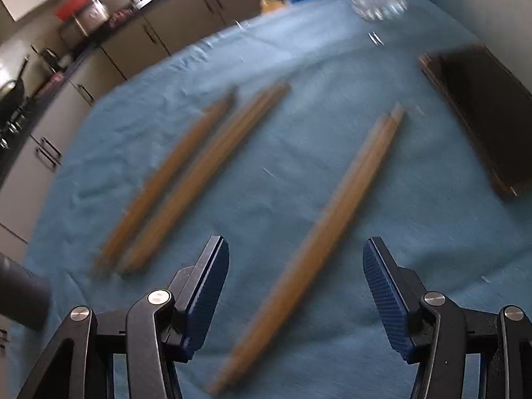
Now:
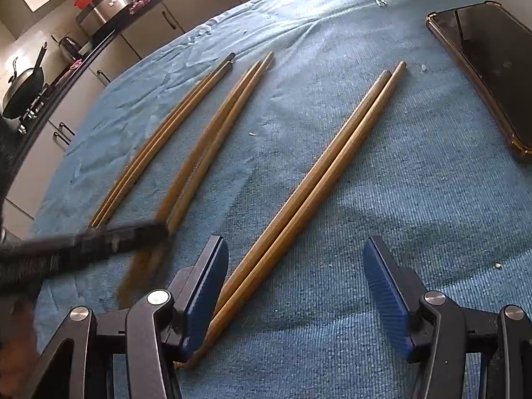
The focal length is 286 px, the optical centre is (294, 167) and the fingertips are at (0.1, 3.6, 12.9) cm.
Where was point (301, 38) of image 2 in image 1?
[302, 73]
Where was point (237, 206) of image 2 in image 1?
[262, 239]
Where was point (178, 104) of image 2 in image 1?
[185, 134]
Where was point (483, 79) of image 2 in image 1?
[470, 123]
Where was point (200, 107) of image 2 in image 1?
[208, 139]
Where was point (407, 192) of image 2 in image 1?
[411, 223]
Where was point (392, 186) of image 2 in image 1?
[398, 219]
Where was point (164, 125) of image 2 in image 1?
[173, 157]
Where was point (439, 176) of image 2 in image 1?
[436, 210]
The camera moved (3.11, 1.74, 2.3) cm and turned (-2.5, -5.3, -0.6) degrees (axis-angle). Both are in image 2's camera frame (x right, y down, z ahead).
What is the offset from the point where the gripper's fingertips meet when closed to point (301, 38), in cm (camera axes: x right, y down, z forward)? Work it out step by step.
Same point in image 1: (302, 73)
Lens distortion: small
Corrected for the turn = (302, 73) rotated by (2.5, 5.3, 0.6) degrees = (330, 58)
Parallax in x = 330 - 301 = 29 px
Pixels from centre = 330 - 294 = 36 px
Depth = (focal length * move right - pixels from centre * move ahead) / parallax = (286 * 3.11 - 36 * 2.3) / 29 = (889.46 - 82.8) / 29 = 806.66 / 29 = 27.8 cm
Right of the camera ≈ 0.8 cm
Down from the camera ≈ -13.5 cm
Offset = (right, down, depth) - fingertips = (0.8, -13.5, 27.8) - (0.1, 3.6, 12.9) = (0.7, -17.1, 14.9) cm
Between the fingers? no
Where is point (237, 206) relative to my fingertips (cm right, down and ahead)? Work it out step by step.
Same point in image 1: (262, 239)
Lens distortion: small
Corrected for the turn = (262, 239) rotated by (2.5, 5.3, 0.6) degrees = (288, 225)
Parallax in x = 288 - 237 = 51 px
Pixels from centre = 288 - 294 = -6 px
Depth = (focal length * move right - pixels from centre * move ahead) / parallax = (286 * 3.11 - (-6) * 2.3) / 51 = (889.46 - (-13.8)) / 51 = 903.26 / 51 = 17.7 cm
Right of the camera = (x - centre x) * depth / focal length = (237 - 294) * 17.7 / 286 = -3.5 cm
Down from the camera = (y - centre y) * depth / focal length = (206 - 167) * 17.7 / 286 = 2.4 cm
Offset = (right, down, depth) - fingertips = (-3.5, 2.4, 17.7) - (0.1, 3.6, 12.9) = (-3.6, -1.2, 4.8) cm
Between the fingers? no
